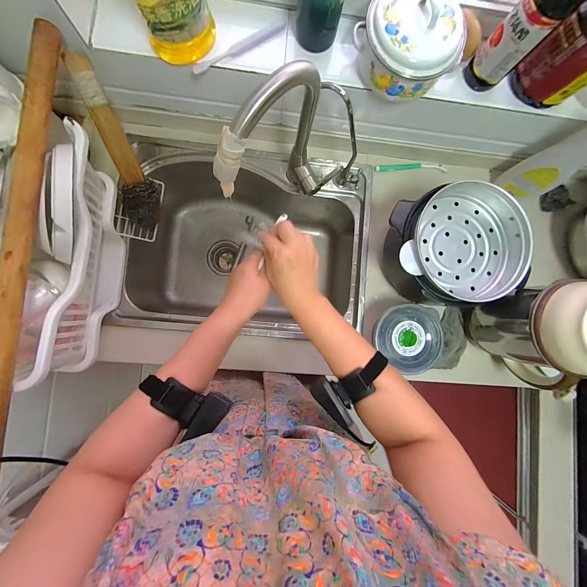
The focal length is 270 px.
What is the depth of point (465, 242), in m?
0.51
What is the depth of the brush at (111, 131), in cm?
54.2
